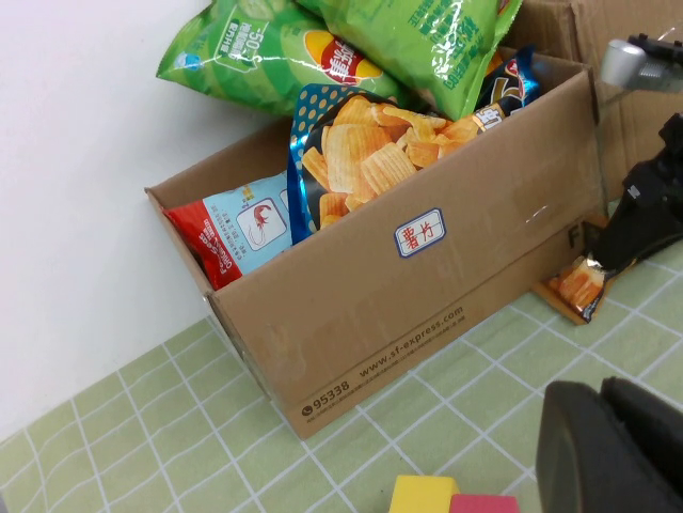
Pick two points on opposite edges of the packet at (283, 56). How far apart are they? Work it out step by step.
Physical span ≈ 17.2 cm
Endpoints: (182, 28), (405, 91)
Apparent span = √((405 − 182)² + (91 − 28)²) = 232 px
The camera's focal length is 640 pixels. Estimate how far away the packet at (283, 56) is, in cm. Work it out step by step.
Depth = focal length × physical span ÷ apparent span = 640 × 17.2 ÷ 232 = 47.4 cm
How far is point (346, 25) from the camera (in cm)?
48.9
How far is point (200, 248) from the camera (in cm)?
49.2
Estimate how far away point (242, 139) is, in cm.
58.0
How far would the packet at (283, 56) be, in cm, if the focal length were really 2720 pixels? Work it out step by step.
Depth = focal length × physical span ÷ apparent span = 2720 × 17.2 ÷ 232 = 201.7 cm
